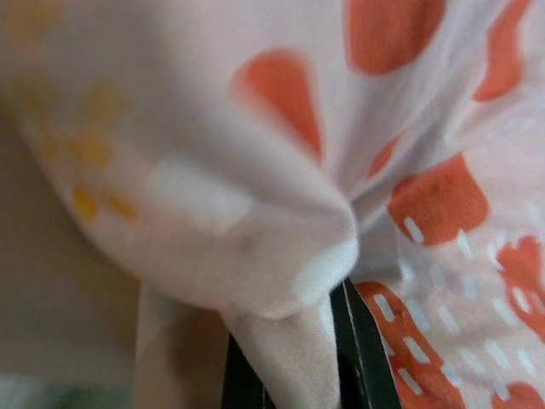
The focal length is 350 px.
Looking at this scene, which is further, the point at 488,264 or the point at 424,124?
the point at 488,264

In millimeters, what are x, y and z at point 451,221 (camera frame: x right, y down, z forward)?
(48, 5, 93)

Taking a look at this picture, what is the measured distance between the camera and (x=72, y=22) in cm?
6.9

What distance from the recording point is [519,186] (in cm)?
9.6

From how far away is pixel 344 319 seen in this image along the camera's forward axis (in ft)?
0.221

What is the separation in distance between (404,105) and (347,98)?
0.014m

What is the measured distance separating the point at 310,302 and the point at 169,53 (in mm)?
53

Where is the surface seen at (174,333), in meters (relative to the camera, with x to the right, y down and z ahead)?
(-0.022, 0.029, 0.077)

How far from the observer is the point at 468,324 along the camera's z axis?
3.87 inches

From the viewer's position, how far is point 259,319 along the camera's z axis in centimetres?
6.0

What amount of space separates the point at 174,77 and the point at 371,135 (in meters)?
0.043

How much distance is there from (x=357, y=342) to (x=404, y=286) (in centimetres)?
4.1

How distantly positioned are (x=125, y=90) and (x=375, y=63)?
4.9cm

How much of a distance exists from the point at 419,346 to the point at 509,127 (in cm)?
6.4

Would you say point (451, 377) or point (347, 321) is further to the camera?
point (451, 377)

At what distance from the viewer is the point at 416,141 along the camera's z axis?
0.081 m

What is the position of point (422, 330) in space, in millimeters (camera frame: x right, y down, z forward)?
(42, 36, 99)

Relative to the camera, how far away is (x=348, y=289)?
0.072m

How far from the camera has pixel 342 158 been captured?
76 millimetres

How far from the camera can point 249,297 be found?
60 millimetres

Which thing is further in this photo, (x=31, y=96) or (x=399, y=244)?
(x=399, y=244)
